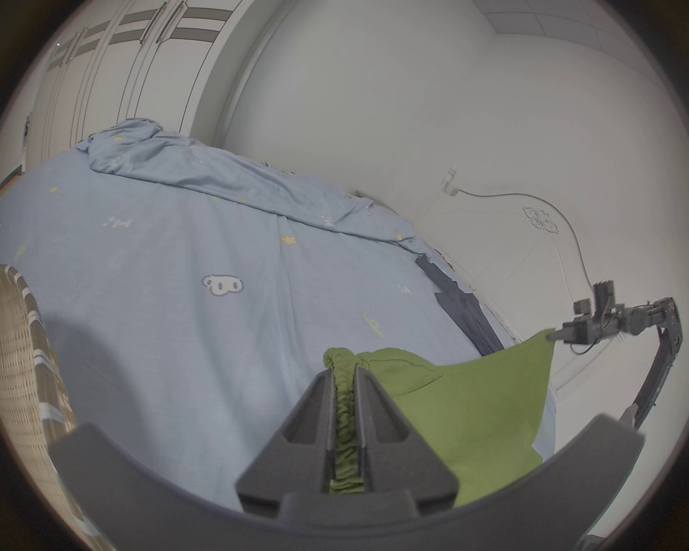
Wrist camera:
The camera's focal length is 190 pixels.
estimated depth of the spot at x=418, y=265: 71.2 centimetres
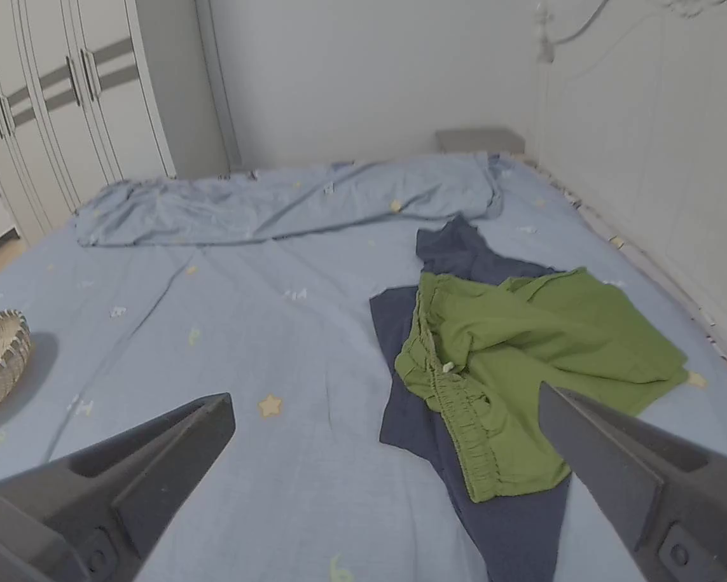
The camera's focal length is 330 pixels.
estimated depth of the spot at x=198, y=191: 106.0 centimetres
